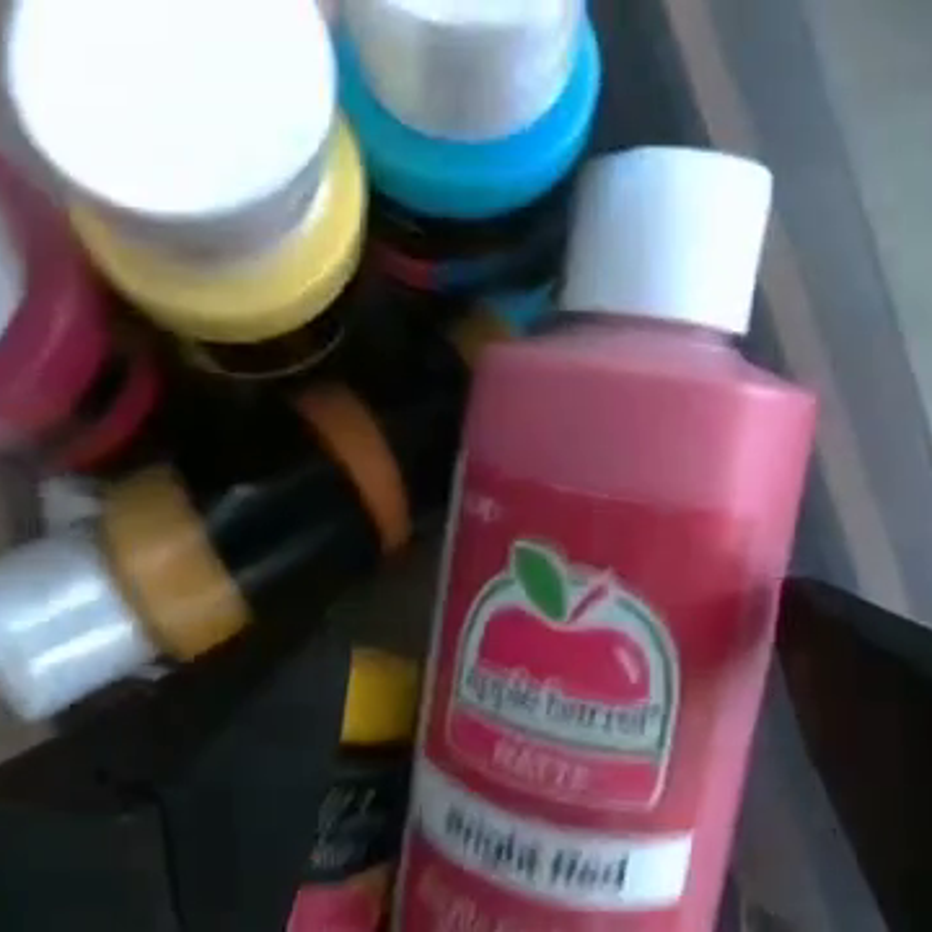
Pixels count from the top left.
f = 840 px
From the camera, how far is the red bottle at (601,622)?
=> 100 mm
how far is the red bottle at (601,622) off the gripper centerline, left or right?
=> 2 mm right
